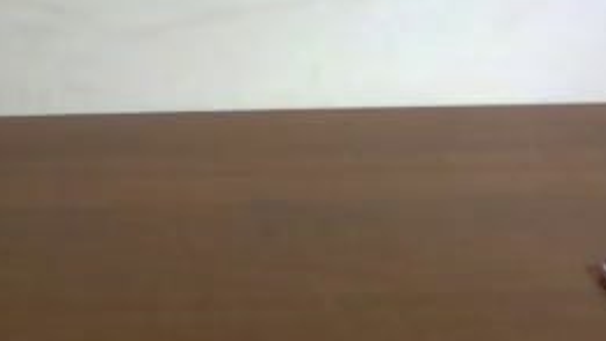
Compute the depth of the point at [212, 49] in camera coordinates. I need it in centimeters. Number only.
60.4
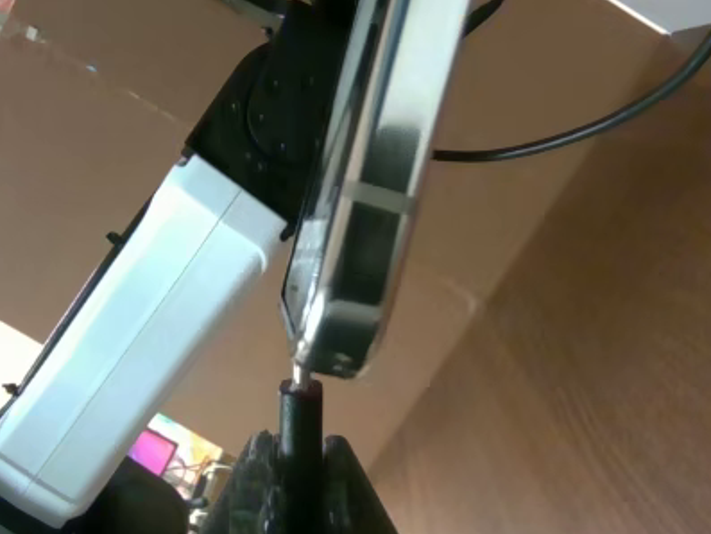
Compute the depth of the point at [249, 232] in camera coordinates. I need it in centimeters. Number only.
23.7
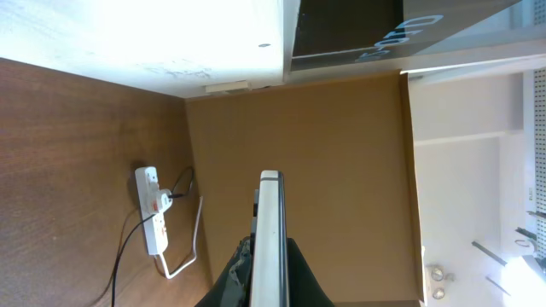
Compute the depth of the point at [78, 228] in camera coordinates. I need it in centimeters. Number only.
44.2
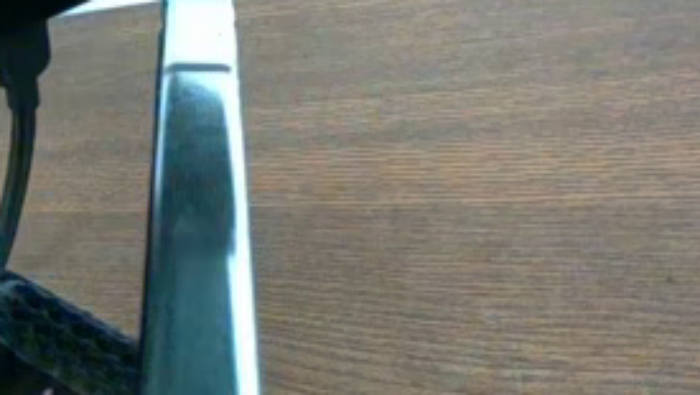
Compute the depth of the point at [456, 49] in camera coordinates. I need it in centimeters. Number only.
40.3
